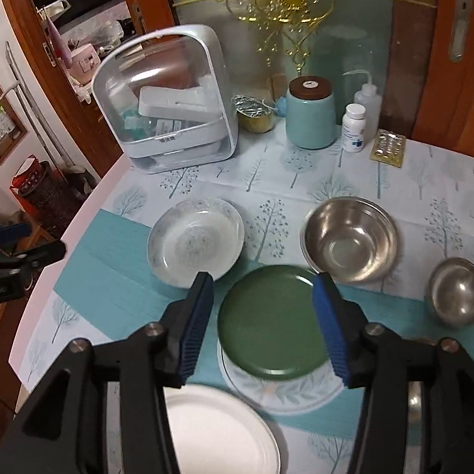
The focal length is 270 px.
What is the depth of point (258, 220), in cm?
46.9
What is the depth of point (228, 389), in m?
0.308
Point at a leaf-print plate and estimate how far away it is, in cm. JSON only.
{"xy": [284, 398], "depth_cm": 29.2}
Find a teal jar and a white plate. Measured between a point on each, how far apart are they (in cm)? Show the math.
Teal jar: at (312, 112), depth ≈ 48.3 cm
White plate: at (218, 431), depth ≈ 26.8 cm
Gap across the image ≈ 52.1 cm
Depth gap = 48.3 − 26.8 = 21.5 cm
Distance = √(gap across the image² + depth gap²) = √(52.1² + 21.5²) = 56.4 cm
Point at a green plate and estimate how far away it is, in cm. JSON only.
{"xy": [272, 320], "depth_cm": 36.0}
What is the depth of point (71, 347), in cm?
6.1
